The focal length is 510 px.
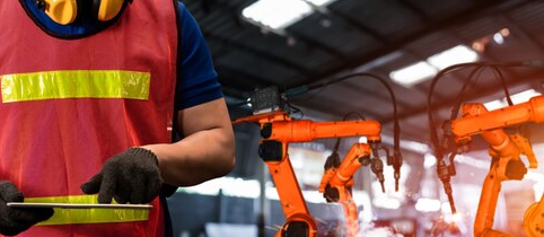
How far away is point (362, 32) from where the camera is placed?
7.71m

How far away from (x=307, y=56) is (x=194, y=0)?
253cm

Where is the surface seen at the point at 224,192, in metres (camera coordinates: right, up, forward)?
(-0.99, -1.52, 10.49)

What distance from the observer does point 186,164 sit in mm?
901

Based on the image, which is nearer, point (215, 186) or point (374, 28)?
point (374, 28)

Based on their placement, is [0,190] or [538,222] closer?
[0,190]

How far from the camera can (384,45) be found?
8.00 m

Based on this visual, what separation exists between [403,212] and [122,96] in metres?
9.85

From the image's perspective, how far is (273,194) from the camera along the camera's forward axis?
960cm

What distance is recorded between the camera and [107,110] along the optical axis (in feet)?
3.03

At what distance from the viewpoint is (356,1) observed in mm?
6888

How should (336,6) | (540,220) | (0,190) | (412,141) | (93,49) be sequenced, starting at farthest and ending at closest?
(412,141) > (336,6) > (540,220) > (93,49) > (0,190)

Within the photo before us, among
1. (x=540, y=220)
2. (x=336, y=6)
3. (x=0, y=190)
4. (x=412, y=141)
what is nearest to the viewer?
(x=0, y=190)

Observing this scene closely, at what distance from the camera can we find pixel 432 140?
12.3 feet

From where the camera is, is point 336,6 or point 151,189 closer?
point 151,189

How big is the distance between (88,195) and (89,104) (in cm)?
16

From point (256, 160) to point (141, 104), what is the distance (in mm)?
9193

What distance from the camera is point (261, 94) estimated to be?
421 centimetres

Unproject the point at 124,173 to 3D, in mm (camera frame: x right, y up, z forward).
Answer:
(-214, -79, 740)

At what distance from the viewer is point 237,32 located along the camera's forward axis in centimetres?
715

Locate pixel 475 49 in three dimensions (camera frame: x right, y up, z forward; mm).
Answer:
(3326, 1133, 8327)

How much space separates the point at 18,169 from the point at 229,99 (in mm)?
6269

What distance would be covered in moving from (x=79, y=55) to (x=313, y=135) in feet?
10.5
